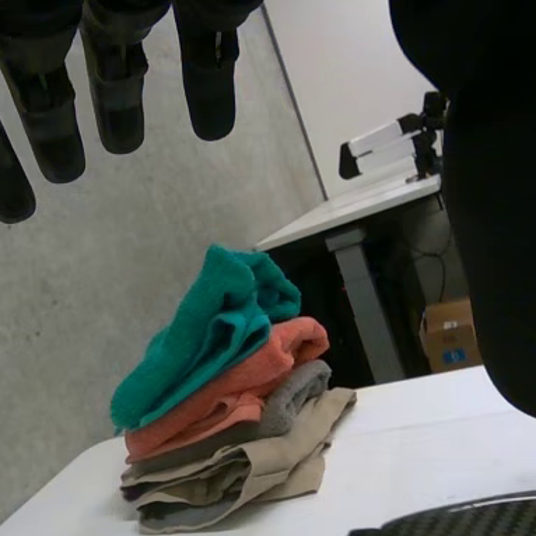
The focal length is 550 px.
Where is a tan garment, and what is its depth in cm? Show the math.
Pixel: (191, 497)
Edges: (141, 518), (328, 438)
Apparent size = sqrt((328 - 141)**2 + (518 - 438)**2) = 203 px
True size ~ 21.6 cm
Distance from the camera = focal length * true size / apparent size = 550 * 21.6 / 203 = 58.5 cm
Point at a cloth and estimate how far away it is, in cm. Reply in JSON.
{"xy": [241, 293], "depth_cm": 49.7}
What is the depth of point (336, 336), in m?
1.939
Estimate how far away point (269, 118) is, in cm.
221.2
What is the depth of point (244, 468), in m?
0.525
